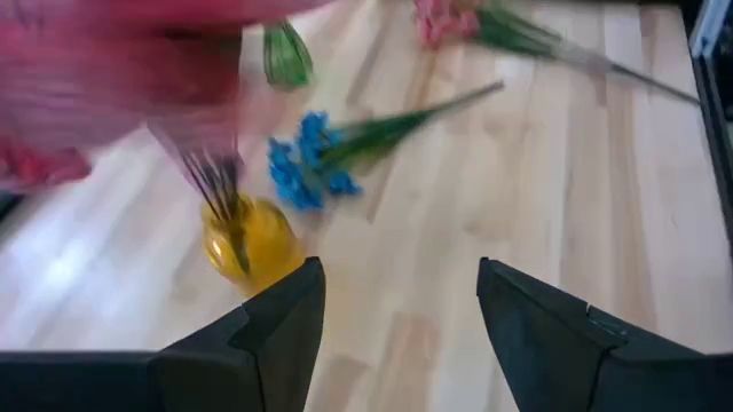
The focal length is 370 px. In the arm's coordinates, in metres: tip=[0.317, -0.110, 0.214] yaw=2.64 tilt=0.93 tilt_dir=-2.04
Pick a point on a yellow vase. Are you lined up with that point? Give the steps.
Yellow vase: at (246, 239)
Where the gripper would land if lowered vertically: (394, 386)
Offset right in the picture ≈ -0.103 m
Offset up in the picture ≈ 0.082 m
Picture right, in the arm's axes = (cos(yaw), sin(yaw)) = (cos(2.64), sin(2.64)) = (-0.877, 0.481)
Picture up, in the arm's axes = (-sin(yaw), cos(yaw)) = (-0.481, -0.877)
Move = offset right × picture right + offset up × picture up = -0.103 × (-0.877, 0.481) + 0.082 × (-0.481, -0.877) = (0.051, -0.121) m
Target = tip + move = (0.317, -0.110) + (0.051, -0.121) = (0.368, -0.231) m
Distance to move = √(0.051² + (-0.121)²) = 0.131 m
Lined up (within 0.02 m)? 0.131 ≥ 0.02, so no
